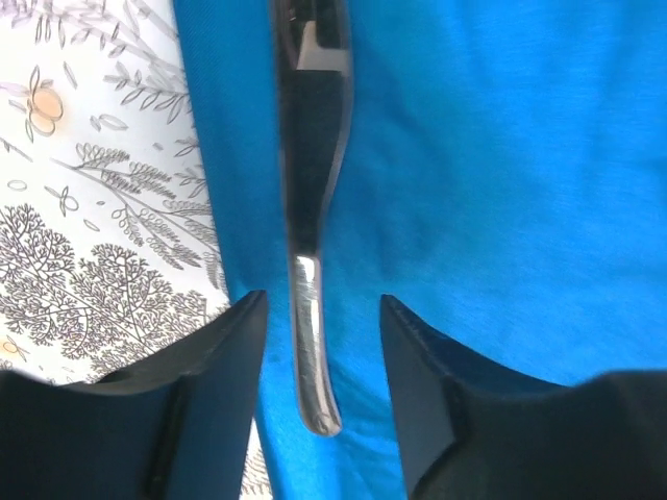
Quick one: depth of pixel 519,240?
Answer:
148 mm.
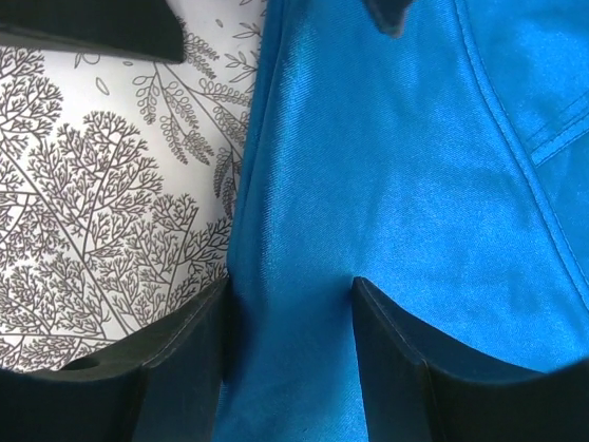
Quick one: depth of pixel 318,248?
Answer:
142 mm.
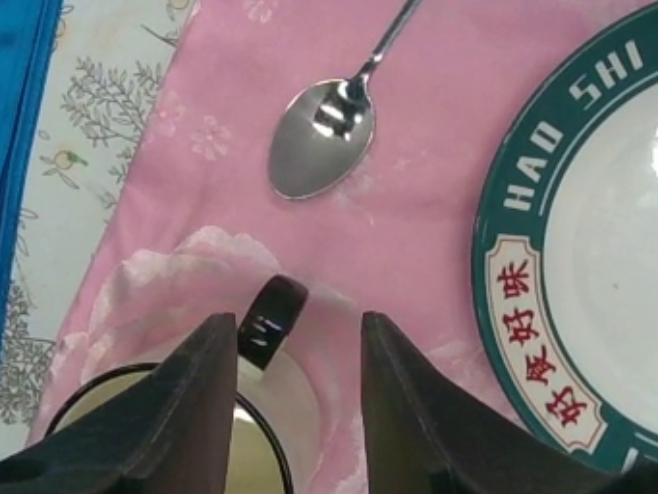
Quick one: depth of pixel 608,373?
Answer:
297 mm.
